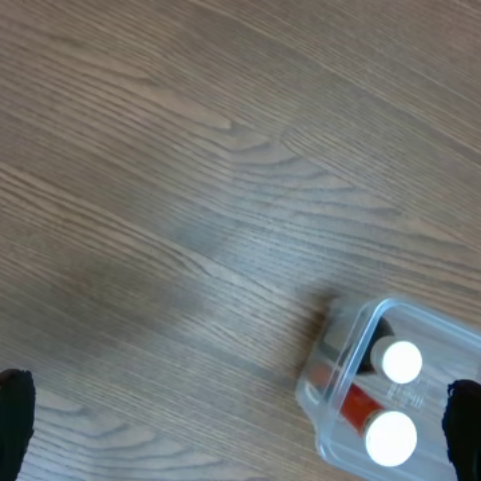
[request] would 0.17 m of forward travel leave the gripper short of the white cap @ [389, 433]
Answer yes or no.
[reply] No
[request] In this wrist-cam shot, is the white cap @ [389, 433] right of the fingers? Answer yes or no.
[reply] Yes
